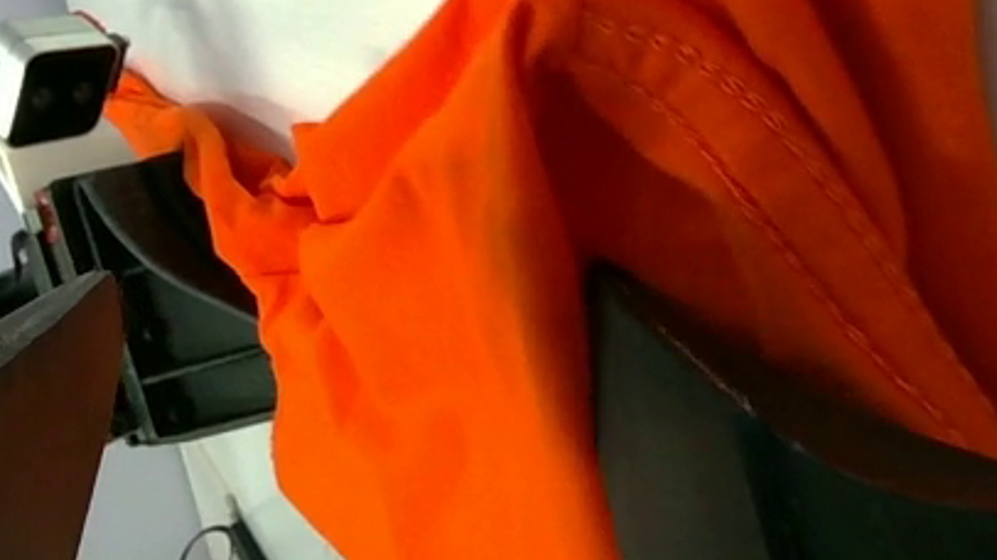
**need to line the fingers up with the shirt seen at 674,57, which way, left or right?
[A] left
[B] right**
[B] right

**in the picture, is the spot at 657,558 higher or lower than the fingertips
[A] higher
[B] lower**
[B] lower

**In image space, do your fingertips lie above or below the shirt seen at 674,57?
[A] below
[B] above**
[A] below

